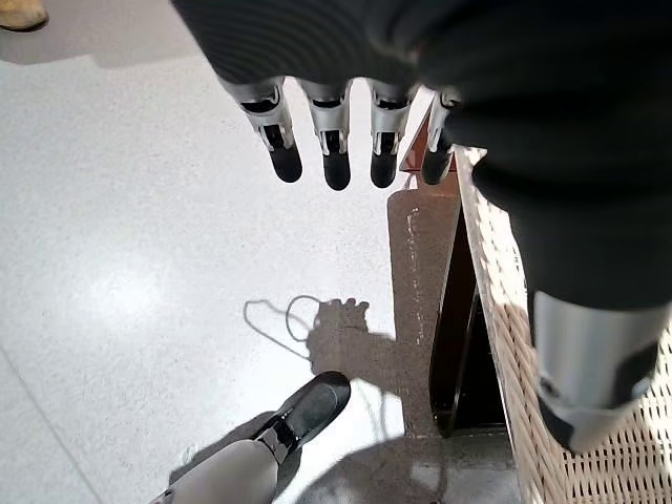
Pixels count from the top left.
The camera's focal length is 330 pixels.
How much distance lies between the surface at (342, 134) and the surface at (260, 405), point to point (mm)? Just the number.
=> 466
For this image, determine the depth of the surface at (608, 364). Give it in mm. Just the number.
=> 72
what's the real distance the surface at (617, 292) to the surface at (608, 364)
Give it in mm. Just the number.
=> 21
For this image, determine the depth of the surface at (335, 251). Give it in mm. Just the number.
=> 605
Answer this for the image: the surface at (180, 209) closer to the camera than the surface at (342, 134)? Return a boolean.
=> False
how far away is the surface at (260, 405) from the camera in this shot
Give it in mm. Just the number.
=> 515
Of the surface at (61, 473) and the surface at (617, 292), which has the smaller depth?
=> surface at (617, 292)
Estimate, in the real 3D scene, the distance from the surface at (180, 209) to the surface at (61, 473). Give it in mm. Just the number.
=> 437
